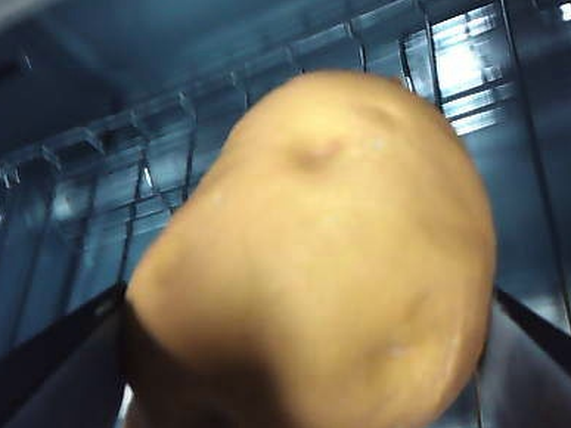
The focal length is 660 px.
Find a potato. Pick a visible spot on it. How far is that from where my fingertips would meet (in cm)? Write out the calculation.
Where the fingertips would meet: pixel (303, 300), depth ≈ 13.4 cm
Potato: pixel (315, 298), depth ≈ 9.5 cm
Ahead = object depth - fingertip depth = 9.5 - 13.4 = -3.9 cm
Right of the fingertips ≈ 0.2 cm
Down from the fingertips ≈ -0.8 cm
Total distance = sqrt(ahead^2 + right^2 + down^2) = sqrt((-3.9)^2 + 0.2^2 + (-0.8)^2) = 4.0 cm
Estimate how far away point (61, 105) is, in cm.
35.0
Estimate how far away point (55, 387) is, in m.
0.095
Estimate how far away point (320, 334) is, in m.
0.094
